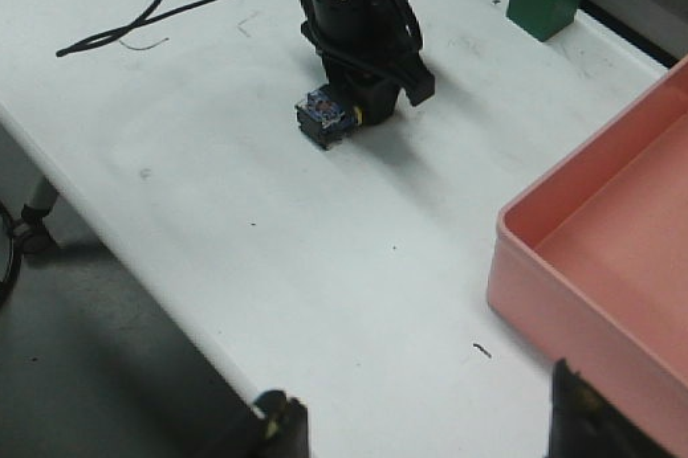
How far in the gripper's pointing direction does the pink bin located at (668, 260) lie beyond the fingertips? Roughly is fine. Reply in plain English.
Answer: The pink bin located at (668, 260): 373 mm.
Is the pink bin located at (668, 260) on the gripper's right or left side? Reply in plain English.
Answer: It's right for the pink bin located at (668, 260).
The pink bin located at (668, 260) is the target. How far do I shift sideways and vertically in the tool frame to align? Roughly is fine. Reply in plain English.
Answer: You'd move 191 mm to the right and 109 mm down.
